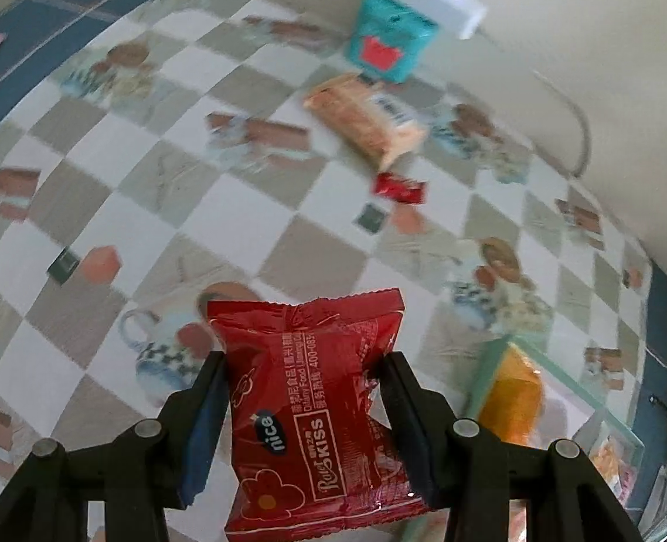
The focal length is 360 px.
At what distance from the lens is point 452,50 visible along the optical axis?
1.158ft

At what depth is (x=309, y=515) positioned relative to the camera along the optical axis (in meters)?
0.081

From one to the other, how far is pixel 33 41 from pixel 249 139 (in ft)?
1.118

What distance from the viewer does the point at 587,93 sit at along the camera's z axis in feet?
1.012

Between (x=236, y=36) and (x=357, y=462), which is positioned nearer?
(x=357, y=462)

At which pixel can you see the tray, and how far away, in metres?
[586,396], 0.269 metres

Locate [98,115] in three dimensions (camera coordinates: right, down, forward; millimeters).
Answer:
(-208, -141, 252)

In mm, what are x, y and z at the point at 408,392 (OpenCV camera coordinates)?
(21, 33, 93)

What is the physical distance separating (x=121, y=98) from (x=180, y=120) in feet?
0.229

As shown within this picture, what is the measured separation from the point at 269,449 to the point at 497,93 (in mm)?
448

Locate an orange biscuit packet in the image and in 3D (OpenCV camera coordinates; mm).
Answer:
(366, 120), at (29, -125, 283)

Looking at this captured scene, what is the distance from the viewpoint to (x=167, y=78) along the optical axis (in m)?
0.283

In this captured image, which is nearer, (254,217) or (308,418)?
(308,418)

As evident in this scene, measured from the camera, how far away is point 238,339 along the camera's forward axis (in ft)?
0.341

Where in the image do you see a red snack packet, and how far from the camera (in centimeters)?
(316, 416), 9.3 centimeters

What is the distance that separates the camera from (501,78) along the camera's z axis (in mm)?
355

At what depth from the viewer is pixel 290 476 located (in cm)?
8.5

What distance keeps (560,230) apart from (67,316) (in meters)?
0.484

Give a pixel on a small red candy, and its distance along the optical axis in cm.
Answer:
[398,188], 30.1 cm

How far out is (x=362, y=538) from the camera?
0.206 meters

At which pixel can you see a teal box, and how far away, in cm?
[390, 38], 30.3 cm

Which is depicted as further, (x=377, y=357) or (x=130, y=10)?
(x=130, y=10)
